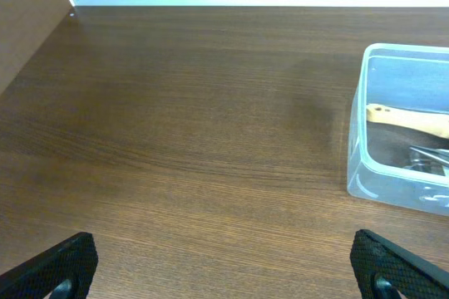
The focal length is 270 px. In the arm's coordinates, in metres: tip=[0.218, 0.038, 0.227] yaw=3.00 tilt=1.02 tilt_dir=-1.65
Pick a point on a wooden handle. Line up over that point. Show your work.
Wooden handle: pixel (444, 125)
Where the gripper would land: (247, 296)
Error right in the picture: about 0.265 m
Error up in the picture: about 0.194 m
Picture right, in the arm's axes = (cos(yaw), sin(yaw)) = (cos(3.00), sin(3.00)) = (-0.990, 0.141)
Picture up, in the arm's axes = (-sin(yaw), cos(yaw)) = (-0.141, -0.990)
Move = error right * picture right + error up * picture up = 0.265 * (-0.990, 0.141) + 0.194 * (-0.141, -0.990) = (-0.290, -0.155) m
New position = tip + move = (0.218, 0.038) + (-0.290, -0.155) = (-0.072, -0.117) m
Distance to move = sqrt((-0.290)^2 + (-0.155)^2) = 0.329 m
Lined up already (within 0.02 m)? 0.329 >= 0.02, so no
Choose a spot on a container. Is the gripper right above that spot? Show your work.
Container: pixel (427, 79)
Where the gripper would land: (247, 296)
Error right in the picture: about 0.255 m
Error up in the picture: about 0.257 m
Picture right, in the arm's axes = (cos(yaw), sin(yaw)) = (cos(3.00), sin(3.00)) = (-0.990, 0.141)
Picture up, in the arm's axes = (-sin(yaw), cos(yaw)) = (-0.141, -0.990)
Move = error right * picture right + error up * picture up = 0.255 * (-0.990, 0.141) + 0.257 * (-0.141, -0.990) = (-0.289, -0.218) m
New position = tip + move = (0.218, 0.038) + (-0.289, -0.218) = (-0.071, -0.180) m
Distance to move = sqrt((-0.289)^2 + (-0.218)^2) = 0.362 m
Lined up (within 0.02 m)? 0.362 >= 0.02, so no
